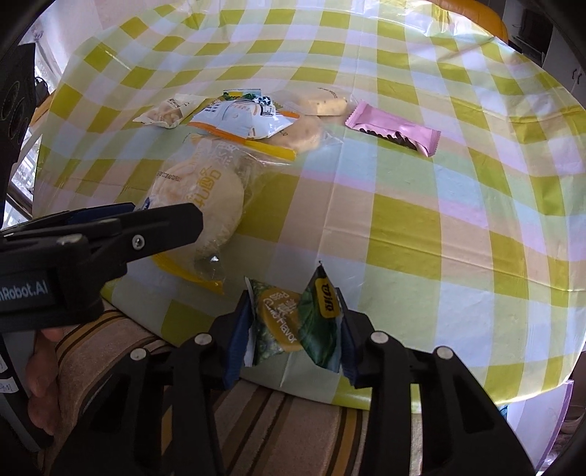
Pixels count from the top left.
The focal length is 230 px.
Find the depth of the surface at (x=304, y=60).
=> approx. 26.3cm
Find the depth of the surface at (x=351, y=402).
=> approx. 10.0cm
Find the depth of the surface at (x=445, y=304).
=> approx. 11.8cm
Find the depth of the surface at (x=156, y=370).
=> approx. 6.1cm
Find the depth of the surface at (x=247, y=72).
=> approx. 25.6cm
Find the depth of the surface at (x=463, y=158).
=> approx. 17.2cm
